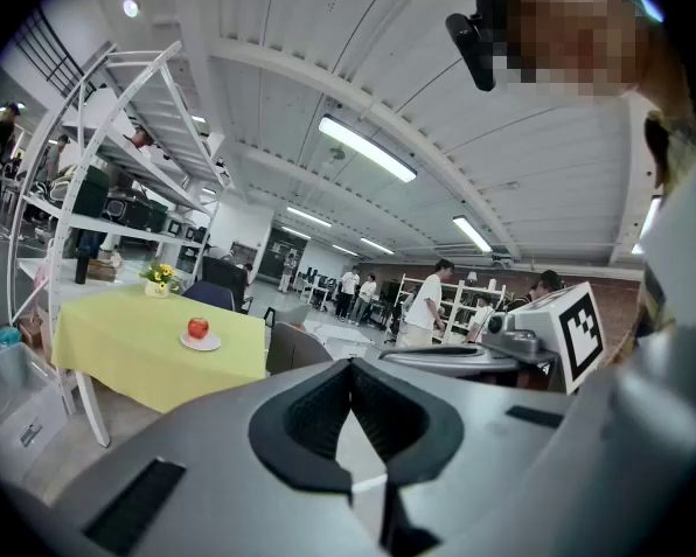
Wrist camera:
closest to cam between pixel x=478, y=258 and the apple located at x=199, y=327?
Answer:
The apple located at x=199, y=327.
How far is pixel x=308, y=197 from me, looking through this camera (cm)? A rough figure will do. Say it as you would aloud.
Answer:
Four hundred one centimetres.
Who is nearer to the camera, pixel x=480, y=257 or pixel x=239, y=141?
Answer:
Pixel x=239, y=141.
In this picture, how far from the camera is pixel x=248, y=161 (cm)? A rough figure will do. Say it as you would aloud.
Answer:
Three hundred one centimetres.
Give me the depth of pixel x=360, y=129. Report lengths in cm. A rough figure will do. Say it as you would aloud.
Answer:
One hundred sixty-nine centimetres.
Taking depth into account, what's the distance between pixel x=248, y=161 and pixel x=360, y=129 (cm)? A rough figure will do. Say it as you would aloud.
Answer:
Two hundred seventy-two centimetres.
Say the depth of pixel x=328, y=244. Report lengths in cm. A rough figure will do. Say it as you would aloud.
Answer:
Five hundred forty-seven centimetres.
